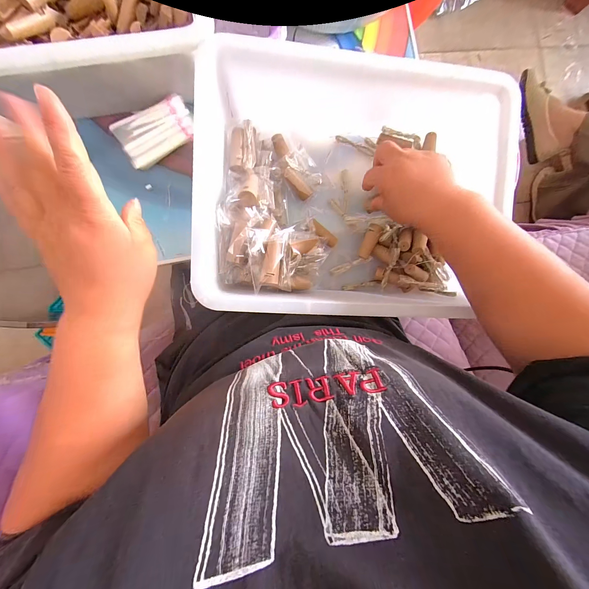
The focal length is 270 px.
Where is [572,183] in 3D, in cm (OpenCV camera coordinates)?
(87.7, -35.1, 84.9)

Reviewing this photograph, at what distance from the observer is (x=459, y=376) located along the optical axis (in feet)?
0.744

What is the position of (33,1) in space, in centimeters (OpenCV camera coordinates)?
(-27.5, -31.0, 28.2)

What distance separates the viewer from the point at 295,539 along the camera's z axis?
151mm

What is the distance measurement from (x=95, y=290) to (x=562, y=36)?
1794mm

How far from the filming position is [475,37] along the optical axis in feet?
3.399

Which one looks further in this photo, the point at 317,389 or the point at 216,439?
the point at 317,389

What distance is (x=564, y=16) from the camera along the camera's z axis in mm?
1036

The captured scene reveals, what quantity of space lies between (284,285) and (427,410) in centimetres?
19.5

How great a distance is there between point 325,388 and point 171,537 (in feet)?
0.398

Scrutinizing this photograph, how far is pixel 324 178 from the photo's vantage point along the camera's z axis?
1.323 feet

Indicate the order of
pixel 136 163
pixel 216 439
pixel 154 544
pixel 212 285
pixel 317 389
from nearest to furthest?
pixel 154 544
pixel 216 439
pixel 317 389
pixel 212 285
pixel 136 163

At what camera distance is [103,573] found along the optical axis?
13.1 centimetres

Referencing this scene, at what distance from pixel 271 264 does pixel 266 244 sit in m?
0.025

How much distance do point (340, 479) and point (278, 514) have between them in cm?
4.2

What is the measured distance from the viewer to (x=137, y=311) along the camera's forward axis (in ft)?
0.758

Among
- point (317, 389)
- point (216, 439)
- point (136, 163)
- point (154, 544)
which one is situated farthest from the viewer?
point (136, 163)

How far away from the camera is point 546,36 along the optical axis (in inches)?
41.60

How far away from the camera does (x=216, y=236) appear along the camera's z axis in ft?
1.037

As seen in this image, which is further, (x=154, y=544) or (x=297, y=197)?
(x=297, y=197)

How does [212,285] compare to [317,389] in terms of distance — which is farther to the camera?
[212,285]

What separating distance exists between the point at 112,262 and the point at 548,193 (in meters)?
1.292

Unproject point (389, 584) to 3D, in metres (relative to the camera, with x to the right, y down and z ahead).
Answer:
(0.046, 0.141, 0.131)
